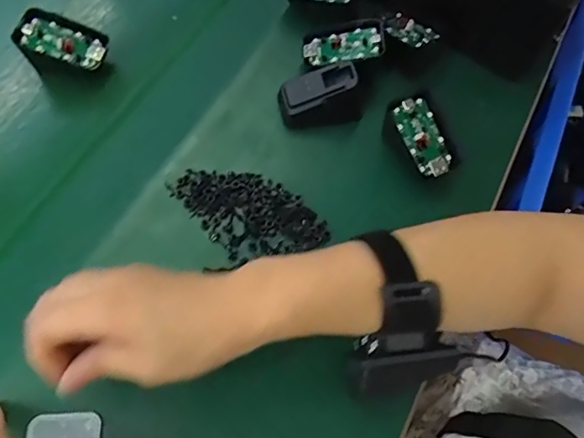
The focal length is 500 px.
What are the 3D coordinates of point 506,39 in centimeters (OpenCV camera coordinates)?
(20.0, -16.8, 46.6)

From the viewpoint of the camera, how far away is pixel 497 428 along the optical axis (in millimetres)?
368

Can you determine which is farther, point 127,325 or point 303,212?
point 303,212

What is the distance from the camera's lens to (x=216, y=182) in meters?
0.390

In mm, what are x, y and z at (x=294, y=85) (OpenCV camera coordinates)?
(2, -109, 407)

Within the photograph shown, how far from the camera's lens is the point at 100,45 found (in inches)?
16.60

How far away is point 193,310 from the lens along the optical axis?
25.7 cm

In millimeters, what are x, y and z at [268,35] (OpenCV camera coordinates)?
(-21, -170, 463)

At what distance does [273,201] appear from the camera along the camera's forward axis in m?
0.385

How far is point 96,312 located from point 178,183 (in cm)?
15.5

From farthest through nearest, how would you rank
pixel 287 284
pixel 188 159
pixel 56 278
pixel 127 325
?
pixel 188 159 > pixel 56 278 > pixel 287 284 > pixel 127 325

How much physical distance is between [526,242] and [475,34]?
10.34 inches

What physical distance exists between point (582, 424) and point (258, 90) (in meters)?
0.357

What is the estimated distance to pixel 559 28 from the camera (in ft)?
1.576

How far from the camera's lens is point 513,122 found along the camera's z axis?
457mm

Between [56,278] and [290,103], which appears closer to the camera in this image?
[56,278]

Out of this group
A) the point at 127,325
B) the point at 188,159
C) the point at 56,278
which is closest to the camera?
the point at 127,325

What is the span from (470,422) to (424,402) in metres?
0.044

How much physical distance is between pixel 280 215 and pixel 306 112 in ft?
0.305

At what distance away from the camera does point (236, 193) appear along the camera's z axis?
387mm

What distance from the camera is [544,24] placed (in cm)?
46.8

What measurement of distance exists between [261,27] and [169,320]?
0.311 m
